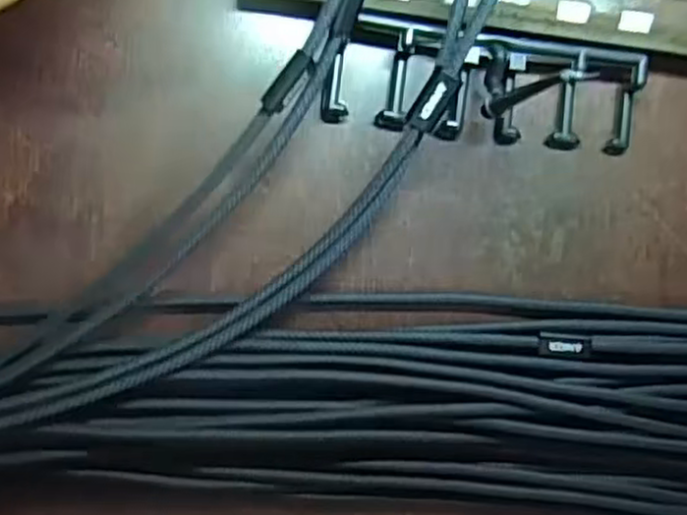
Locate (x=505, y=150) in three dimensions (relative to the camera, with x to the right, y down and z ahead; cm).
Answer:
(5.8, -3.8, 26.0)

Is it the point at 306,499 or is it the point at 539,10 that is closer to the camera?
the point at 539,10

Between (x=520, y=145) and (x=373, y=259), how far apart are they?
6.6 centimetres

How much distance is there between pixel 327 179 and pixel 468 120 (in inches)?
2.11

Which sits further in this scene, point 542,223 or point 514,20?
point 542,223

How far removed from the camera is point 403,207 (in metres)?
0.259

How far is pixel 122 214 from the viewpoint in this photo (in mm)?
249

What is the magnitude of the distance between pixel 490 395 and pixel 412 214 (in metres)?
0.068

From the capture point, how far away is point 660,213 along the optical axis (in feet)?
0.884

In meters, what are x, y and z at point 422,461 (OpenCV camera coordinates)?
(0.028, 0.072, 0.259)

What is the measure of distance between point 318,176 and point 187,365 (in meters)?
0.077

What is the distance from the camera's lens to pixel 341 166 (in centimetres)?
25.6

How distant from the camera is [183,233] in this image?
22.8 centimetres

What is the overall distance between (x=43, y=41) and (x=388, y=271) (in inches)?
5.43

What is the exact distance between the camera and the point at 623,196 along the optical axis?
10.54 inches

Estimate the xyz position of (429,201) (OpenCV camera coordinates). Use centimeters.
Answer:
(3.1, -2.0, 26.0)

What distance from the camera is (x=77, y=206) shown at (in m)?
0.247

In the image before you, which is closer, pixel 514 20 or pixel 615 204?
pixel 514 20

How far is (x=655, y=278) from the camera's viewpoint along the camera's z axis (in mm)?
272

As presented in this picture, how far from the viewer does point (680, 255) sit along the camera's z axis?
272 mm

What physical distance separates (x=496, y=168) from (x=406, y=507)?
0.415ft
